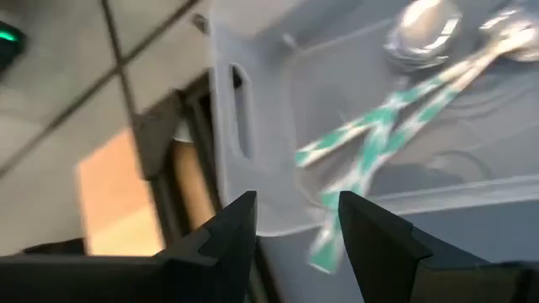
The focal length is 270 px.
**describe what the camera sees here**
A blurry wrist view shows black gripper fingers over a grey plastic bin holding metal spoons with green and white handles, with a tiled floor off to the left.

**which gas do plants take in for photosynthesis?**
Carbon dioxide

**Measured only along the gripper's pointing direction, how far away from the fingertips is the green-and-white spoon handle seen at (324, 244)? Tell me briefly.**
Roughly 5.5 cm.

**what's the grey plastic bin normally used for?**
It's used for holding or carrying loose items.

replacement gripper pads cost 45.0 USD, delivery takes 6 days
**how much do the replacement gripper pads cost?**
The replacement gripper pads cost 45.0 USD.

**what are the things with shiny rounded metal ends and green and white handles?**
Spoons

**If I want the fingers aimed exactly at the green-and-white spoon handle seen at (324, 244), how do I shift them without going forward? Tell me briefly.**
Shift it 2.5 cm right and 6.4 cm down.

